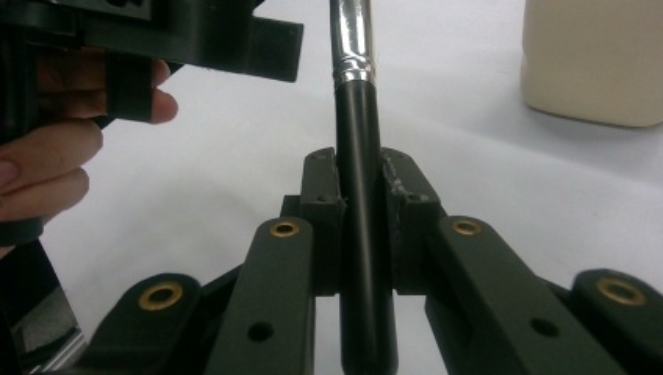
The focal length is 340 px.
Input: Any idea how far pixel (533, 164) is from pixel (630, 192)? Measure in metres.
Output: 0.045 metres
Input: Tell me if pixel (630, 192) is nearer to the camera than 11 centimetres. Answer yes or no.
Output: No
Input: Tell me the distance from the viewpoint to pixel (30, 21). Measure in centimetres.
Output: 8.2 centimetres
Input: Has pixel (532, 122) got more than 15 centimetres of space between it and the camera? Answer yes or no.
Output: Yes
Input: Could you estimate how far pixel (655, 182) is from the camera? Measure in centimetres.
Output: 16.8 centimetres
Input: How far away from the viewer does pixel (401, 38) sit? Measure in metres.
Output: 0.327 metres
